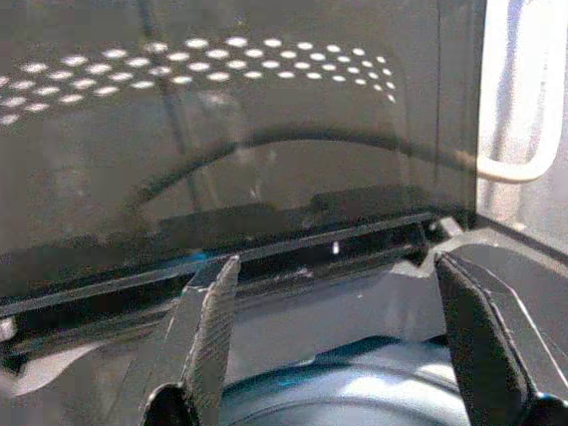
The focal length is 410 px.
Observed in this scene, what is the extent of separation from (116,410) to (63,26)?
22.1cm

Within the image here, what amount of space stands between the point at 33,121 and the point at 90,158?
3.5 cm

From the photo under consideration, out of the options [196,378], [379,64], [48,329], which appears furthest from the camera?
[379,64]

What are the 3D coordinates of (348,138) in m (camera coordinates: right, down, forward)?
(0.050, -0.058, 0.314)

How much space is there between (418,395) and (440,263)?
0.32 metres

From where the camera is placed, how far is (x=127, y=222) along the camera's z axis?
26.7 cm

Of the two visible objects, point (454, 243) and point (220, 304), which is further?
point (454, 243)

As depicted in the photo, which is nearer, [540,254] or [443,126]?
[540,254]

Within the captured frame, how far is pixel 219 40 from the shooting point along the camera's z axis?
0.828 feet

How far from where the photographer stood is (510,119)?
1.752 ft

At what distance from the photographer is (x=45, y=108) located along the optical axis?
8.90 inches

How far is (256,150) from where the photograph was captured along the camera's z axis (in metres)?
0.29

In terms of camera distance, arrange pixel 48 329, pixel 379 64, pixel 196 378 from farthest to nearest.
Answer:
1. pixel 379 64
2. pixel 48 329
3. pixel 196 378

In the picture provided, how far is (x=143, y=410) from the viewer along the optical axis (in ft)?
0.21

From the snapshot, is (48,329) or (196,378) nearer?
(196,378)

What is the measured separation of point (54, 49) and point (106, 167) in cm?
7.0

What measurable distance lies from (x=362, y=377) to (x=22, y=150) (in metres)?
0.33

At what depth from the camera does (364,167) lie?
32.7cm

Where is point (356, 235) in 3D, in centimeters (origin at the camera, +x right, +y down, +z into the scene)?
(5.9, 1.9, 32.9)

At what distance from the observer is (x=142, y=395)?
0.07 metres

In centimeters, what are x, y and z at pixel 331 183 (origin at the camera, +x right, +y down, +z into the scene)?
(3.8, -2.4, 32.2)

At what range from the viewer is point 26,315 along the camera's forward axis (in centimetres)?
25.1

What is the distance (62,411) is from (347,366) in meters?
0.24
